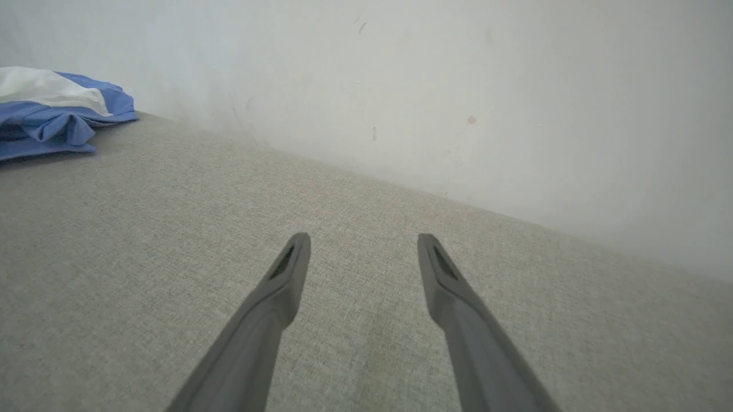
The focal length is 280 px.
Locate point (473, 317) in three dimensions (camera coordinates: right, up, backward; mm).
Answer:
(28, -28, -71)

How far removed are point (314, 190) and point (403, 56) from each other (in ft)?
0.669

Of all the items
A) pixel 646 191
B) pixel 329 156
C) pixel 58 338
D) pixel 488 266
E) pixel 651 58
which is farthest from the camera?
pixel 329 156

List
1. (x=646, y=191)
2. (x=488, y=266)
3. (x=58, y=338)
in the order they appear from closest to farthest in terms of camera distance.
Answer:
1. (x=58, y=338)
2. (x=488, y=266)
3. (x=646, y=191)

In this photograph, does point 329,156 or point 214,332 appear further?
point 329,156

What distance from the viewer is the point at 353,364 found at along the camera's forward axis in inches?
5.15

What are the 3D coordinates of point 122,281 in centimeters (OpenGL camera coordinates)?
(-13.5, -4.3, -15.4)

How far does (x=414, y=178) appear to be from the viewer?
426 millimetres

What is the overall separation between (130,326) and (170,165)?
0.178m

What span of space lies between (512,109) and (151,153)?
394 mm

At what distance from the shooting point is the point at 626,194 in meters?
0.318

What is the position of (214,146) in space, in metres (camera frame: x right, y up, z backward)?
(-0.168, 0.066, -0.317)

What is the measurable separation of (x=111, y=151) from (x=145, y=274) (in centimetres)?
20.3

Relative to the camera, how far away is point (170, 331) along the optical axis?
0.442ft

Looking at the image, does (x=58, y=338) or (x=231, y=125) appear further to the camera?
(x=231, y=125)

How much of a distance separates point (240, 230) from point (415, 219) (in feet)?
0.445

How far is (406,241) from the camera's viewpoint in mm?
209

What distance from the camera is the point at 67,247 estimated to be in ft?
0.555

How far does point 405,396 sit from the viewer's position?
12.2 cm

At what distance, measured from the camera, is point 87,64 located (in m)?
0.606

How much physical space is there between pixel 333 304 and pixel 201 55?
0.498m

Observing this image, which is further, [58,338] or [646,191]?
[646,191]

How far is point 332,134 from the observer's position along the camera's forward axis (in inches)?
17.42
